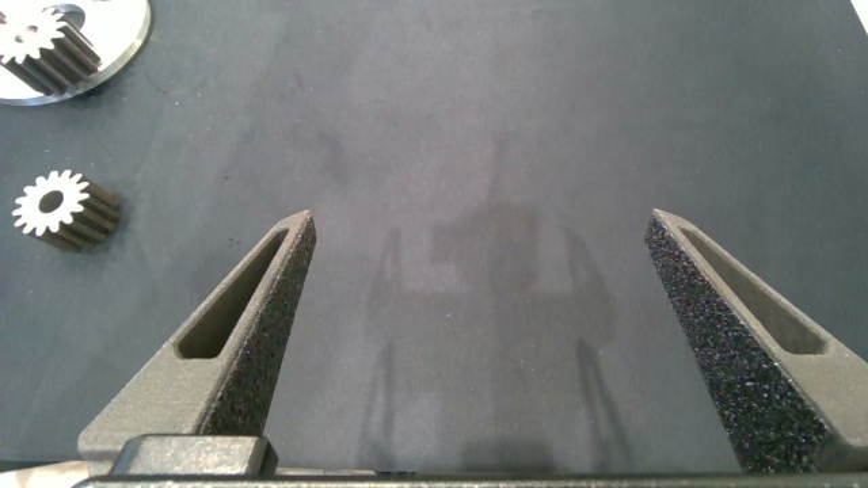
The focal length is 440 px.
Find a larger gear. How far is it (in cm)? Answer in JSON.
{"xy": [49, 56], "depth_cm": 28.3}
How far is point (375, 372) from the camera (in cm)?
22.1
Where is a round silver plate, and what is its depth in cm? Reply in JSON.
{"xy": [115, 27], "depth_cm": 32.2}
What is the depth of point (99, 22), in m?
0.326
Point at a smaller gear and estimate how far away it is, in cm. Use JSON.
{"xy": [68, 214], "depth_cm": 24.3}
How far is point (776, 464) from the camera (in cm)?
7.6
